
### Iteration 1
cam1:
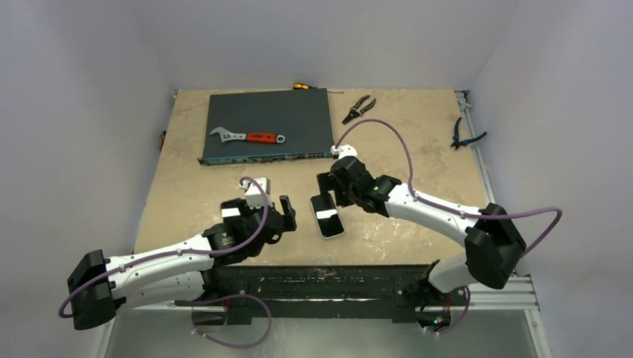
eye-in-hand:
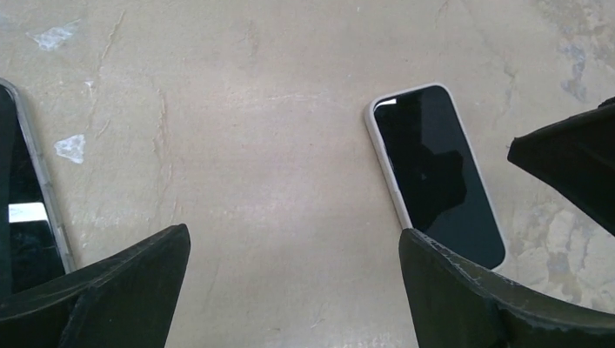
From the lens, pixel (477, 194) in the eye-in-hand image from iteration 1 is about 28.5 cm away.

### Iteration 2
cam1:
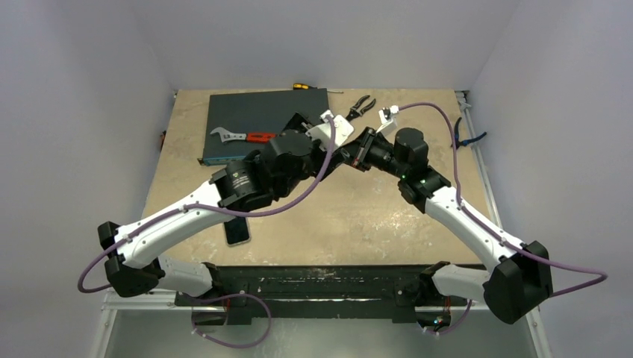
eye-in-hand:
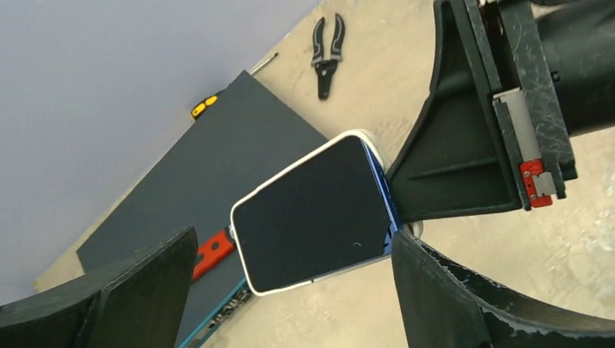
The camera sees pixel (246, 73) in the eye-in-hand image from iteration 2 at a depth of 64.8 cm.
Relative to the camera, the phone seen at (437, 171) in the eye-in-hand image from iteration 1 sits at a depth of 27.7 cm.
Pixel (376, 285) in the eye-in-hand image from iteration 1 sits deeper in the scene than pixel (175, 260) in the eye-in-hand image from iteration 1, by 12.7 cm.
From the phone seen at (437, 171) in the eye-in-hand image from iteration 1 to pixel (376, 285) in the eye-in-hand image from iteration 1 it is 9.5 cm.
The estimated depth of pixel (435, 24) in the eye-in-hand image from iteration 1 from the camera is 31.2 cm.
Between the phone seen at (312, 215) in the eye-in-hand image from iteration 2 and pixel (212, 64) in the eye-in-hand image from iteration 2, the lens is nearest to the phone seen at (312, 215) in the eye-in-hand image from iteration 2.
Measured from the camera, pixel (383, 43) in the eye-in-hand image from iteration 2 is 60.8 cm away.
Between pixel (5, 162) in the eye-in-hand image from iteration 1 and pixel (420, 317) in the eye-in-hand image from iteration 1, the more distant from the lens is pixel (5, 162) in the eye-in-hand image from iteration 1.
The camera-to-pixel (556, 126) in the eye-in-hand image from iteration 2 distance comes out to 14.1 cm.
